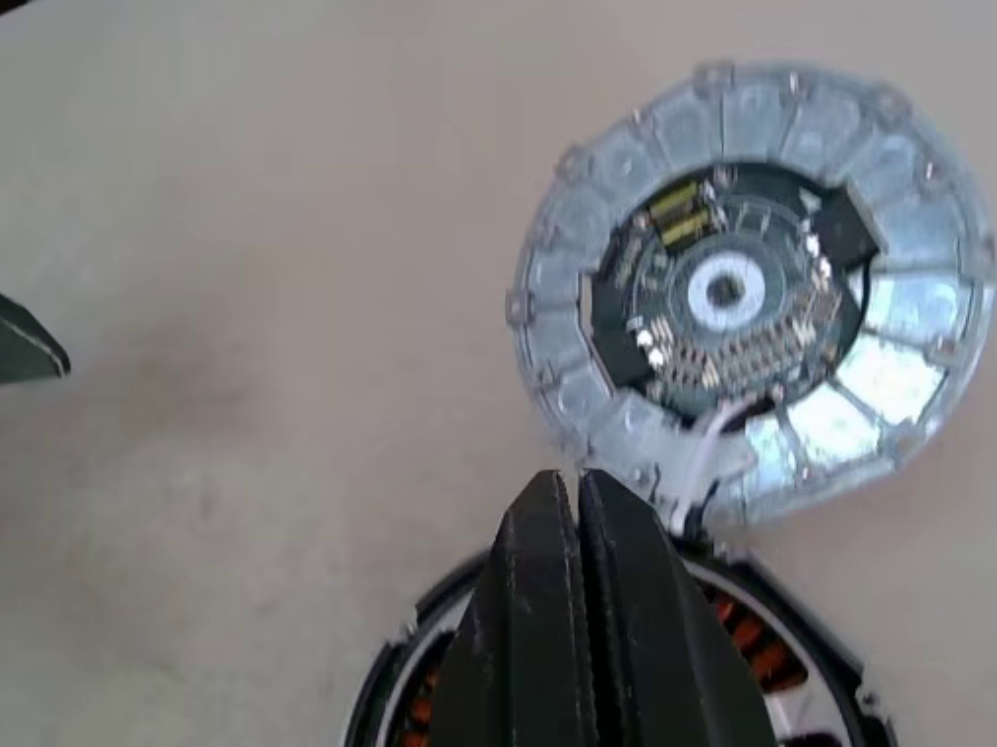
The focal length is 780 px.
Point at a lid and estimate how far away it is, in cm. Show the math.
Location: (752, 303)
Edges: (549, 423), (962, 167)
Apparent size = √((962 − 549)² + (423 − 167)²) = 486 px
Actual size ≈ 8.5 cm
Distance = focal length × actual size / apparent size = 780 × 8.5 / 486 = 13.6 cm
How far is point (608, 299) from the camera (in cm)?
15.8
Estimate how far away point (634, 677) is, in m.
0.066
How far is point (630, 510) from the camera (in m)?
0.088
